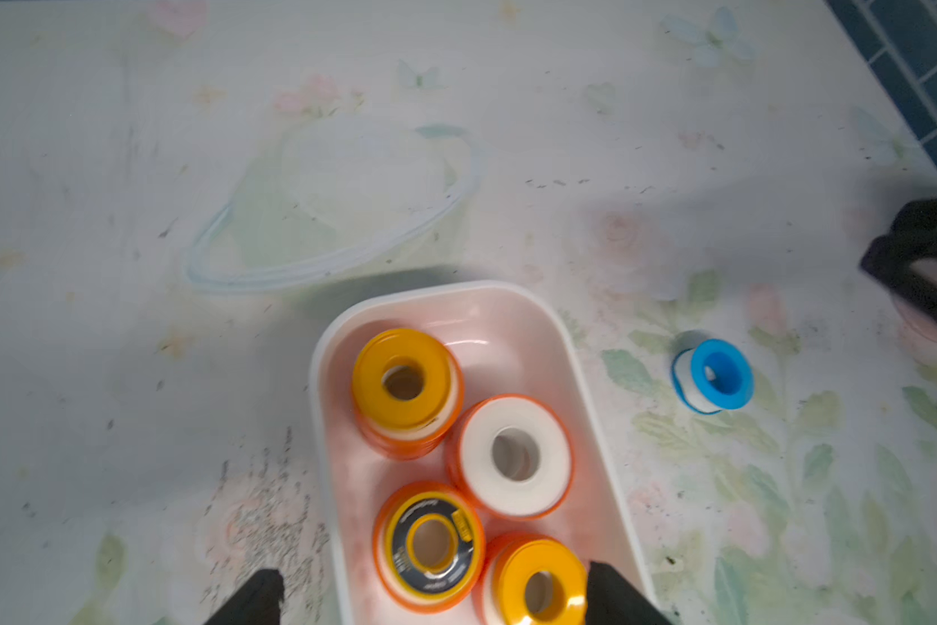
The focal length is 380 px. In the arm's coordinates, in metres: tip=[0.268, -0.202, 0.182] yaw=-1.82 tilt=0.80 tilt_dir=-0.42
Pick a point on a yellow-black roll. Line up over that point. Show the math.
Yellow-black roll: at (430, 541)
Going straight down, the gripper lands at: (395, 521)
Offset right in the image ~ 0.023 m
Offset up in the image ~ -0.012 m
Image right, in the arm's axes = (cos(yaw), sin(yaw)) = (cos(-1.82), sin(-1.82)) = (-0.247, -0.969)
Image up, in the arm's axes = (-sin(yaw), cos(yaw)) = (0.969, -0.247)
Move = offset right * image right + offset up * image up = 0.023 * (-0.247, -0.969) + (-0.012) * (0.969, -0.247) = (-0.017, -0.019) m
Goal = tip + move = (0.268, -0.202) + (-0.017, -0.019) = (0.251, -0.221) m
Length of the move = sqrt((-0.017)**2 + (-0.019)**2) = 0.025 m
Lined up to begin with (within 0.02 m)? 0.025 >= 0.02, so no
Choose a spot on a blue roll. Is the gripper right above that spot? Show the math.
Blue roll: at (720, 375)
Going straight down, the gripper lands at: (395, 521)
Offset right in the image ~ 0.268 m
Offset up in the image ~ 0.097 m
Image right, in the arm's axes = (cos(yaw), sin(yaw)) = (cos(-1.82), sin(-1.82)) = (-0.247, -0.969)
Image up, in the arm's axes = (-sin(yaw), cos(yaw)) = (0.969, -0.247)
Move = offset right * image right + offset up * image up = 0.268 * (-0.247, -0.969) + 0.097 * (0.969, -0.247) = (0.028, -0.284) m
Goal = tip + move = (0.268, -0.202) + (0.028, -0.284) = (0.296, -0.486) m
Length of the move = sqrt(0.028**2 + (-0.284)**2) = 0.285 m
Lined up (within 0.02 m)? 0.285 >= 0.02, so no
